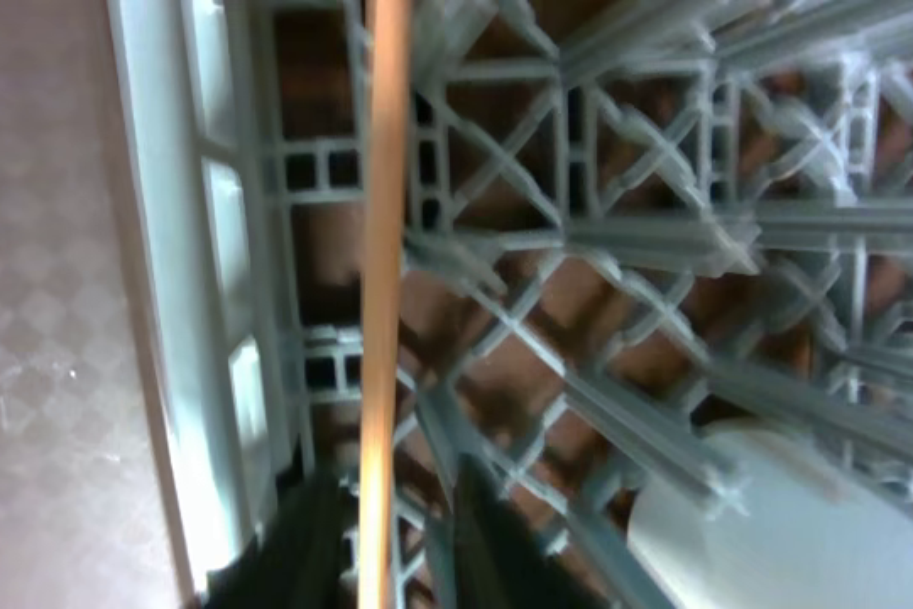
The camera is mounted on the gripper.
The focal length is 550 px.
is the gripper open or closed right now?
it looks mostly closed, with the dark fingertips close together around the long orange-brown stick.
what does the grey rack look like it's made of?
it looks like it's made of plastic.
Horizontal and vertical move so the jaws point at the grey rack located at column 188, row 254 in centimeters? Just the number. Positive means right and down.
-3.3, -4.1
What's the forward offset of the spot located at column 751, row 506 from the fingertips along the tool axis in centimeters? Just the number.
4.8
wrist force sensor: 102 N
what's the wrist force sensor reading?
102 N
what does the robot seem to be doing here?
it seems to be putting a long thin stick into a grey dish rack or taking it out.
